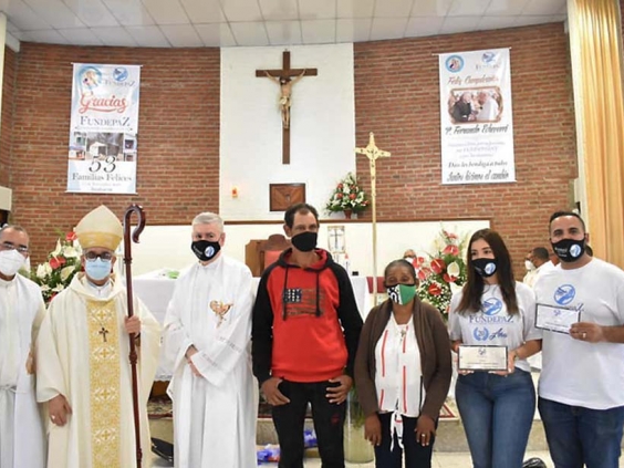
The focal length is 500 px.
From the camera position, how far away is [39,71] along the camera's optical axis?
8280 mm

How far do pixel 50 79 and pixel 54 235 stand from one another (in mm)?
2605

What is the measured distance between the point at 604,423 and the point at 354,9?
6597 mm

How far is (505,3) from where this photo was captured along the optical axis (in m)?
7.29

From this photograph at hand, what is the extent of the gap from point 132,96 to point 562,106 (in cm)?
689

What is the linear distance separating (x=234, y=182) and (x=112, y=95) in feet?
8.24

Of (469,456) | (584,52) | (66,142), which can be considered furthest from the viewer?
(66,142)

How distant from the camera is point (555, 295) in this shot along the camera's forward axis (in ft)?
7.57

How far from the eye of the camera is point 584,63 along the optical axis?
264 inches

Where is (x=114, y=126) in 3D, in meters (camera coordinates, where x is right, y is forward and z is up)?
(-3.28, 8.31, 1.78)

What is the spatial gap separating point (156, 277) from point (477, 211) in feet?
17.4

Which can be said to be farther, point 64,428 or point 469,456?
point 469,456

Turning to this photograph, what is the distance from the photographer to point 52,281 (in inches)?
162

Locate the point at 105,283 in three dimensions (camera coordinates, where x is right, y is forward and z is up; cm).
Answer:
(-110, 267, -27)

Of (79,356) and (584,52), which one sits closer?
(79,356)

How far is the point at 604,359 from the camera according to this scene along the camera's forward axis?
7.27 ft

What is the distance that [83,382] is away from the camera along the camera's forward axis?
2559 mm

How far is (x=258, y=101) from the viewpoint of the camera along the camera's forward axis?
8.40 m

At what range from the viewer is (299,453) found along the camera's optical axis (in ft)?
7.98

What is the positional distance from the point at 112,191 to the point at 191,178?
4.30 feet

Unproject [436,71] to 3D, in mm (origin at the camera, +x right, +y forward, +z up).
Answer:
(2011, 8205, 2631)

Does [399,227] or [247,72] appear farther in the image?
[247,72]

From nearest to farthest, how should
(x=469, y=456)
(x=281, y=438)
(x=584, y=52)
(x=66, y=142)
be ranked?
(x=281, y=438) < (x=469, y=456) < (x=584, y=52) < (x=66, y=142)
